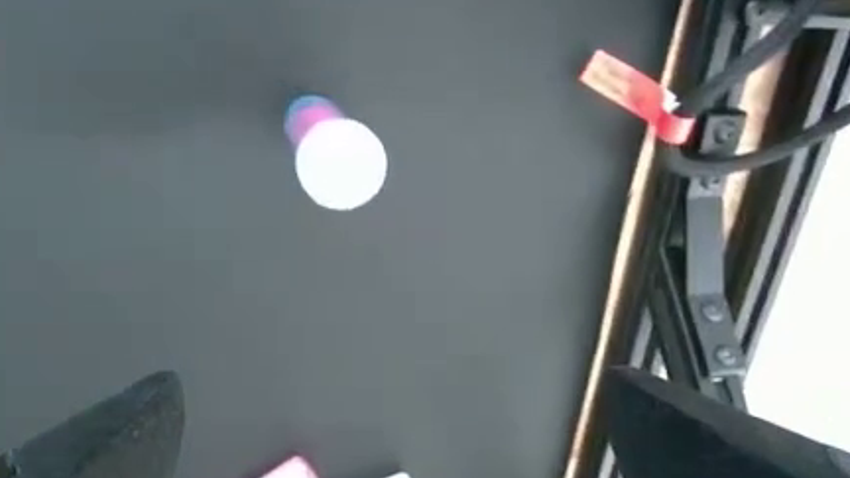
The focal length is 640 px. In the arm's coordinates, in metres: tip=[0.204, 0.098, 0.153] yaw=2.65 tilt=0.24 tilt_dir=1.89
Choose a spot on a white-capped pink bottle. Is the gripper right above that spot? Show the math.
White-capped pink bottle: pixel (337, 158)
Spot straight below the gripper: (329, 198)
Offset right in the picture ≈ 0.003 m
Offset up in the picture ≈ 0.011 m
Picture right, in the arm's axes = (cos(yaw), sin(yaw)) = (cos(2.65), sin(2.65)) = (-0.882, 0.472)
Picture up, in the arm's axes = (-sin(yaw), cos(yaw)) = (-0.472, -0.882)
Move = offset right × picture right + offset up × picture up = 0.003 × (-0.882, 0.472) + 0.011 × (-0.472, -0.882) = (-0.008, -0.008) m
Goal = tip + move = (0.204, 0.098) + (-0.008, -0.008) = (0.196, 0.090) m
Length of the move = √((-0.008)² + (-0.008)²) = 0.011 m
Lined up (within 0.02 m)? 0.011 < 0.02, so yes
